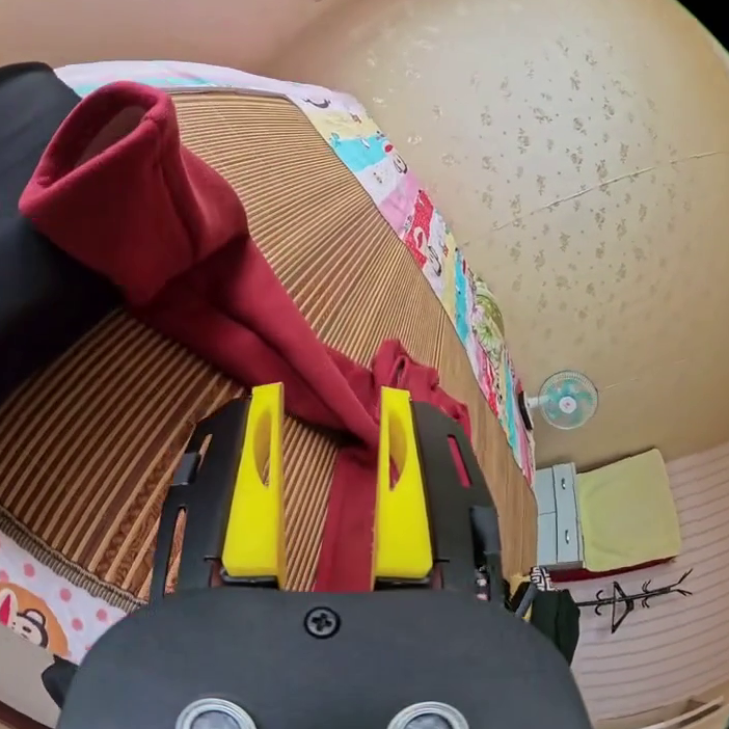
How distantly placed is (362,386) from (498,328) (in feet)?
4.406

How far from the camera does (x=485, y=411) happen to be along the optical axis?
3.426ft

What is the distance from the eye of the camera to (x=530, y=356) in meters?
1.875

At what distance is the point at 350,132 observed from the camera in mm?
889

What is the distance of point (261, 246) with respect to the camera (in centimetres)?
35.6

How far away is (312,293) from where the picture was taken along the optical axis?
41.7 cm

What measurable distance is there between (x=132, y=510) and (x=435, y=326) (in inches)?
30.59

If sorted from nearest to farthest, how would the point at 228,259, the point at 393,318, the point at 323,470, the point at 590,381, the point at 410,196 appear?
the point at 228,259
the point at 323,470
the point at 393,318
the point at 410,196
the point at 590,381

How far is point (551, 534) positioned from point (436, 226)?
2.563m

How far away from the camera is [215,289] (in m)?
0.243

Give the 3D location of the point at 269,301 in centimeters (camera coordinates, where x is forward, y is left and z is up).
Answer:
(26.4, 8.8, 6.0)

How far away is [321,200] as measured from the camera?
0.526 meters

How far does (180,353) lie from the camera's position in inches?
9.08

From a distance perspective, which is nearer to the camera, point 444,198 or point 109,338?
point 109,338

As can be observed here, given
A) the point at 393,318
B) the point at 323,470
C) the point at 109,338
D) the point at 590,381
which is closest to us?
the point at 109,338

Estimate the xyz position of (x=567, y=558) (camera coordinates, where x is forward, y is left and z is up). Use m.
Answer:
(1.789, -1.753, -1.541)

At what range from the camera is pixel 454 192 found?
139.3 centimetres

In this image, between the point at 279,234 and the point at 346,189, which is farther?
the point at 346,189

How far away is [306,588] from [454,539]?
258 millimetres

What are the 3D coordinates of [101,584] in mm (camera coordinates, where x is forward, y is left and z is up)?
(112, 181, -149)

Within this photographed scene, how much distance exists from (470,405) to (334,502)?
2.288ft

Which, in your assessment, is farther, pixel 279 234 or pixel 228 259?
pixel 279 234

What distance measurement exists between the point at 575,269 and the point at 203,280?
1.900 metres
